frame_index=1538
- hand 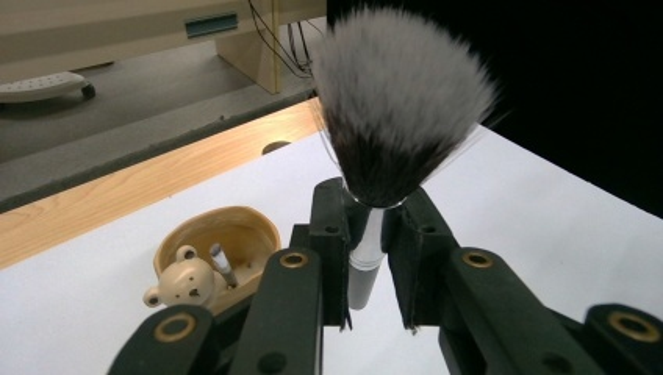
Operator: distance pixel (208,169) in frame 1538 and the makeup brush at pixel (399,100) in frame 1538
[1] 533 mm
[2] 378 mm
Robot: 2
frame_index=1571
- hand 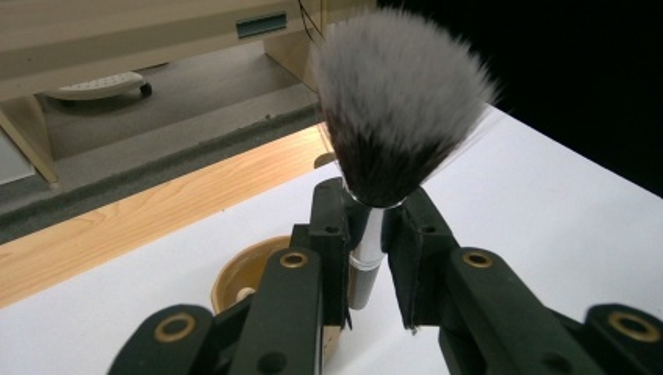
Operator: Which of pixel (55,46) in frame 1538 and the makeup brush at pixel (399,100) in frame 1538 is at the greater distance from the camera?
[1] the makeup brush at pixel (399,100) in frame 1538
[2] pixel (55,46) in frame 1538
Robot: 2
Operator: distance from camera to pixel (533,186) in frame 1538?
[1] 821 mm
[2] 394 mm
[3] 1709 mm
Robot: 2
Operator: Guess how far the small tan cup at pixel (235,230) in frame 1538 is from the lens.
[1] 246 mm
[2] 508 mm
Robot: 1
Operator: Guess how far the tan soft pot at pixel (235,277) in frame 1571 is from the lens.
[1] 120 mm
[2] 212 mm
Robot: 2
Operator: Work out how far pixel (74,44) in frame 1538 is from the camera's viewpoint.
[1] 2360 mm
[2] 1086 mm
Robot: 2
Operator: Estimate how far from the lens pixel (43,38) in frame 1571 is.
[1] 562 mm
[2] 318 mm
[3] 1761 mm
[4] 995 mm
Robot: 4
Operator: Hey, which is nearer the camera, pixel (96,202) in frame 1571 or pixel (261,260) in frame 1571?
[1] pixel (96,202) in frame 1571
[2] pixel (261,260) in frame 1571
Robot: 2
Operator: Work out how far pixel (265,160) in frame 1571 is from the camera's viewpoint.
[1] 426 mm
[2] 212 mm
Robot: 1
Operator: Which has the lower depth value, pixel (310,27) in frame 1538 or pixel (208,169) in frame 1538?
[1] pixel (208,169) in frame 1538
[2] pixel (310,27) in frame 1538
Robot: 1
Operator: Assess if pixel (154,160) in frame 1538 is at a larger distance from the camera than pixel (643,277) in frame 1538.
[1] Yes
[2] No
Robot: 1
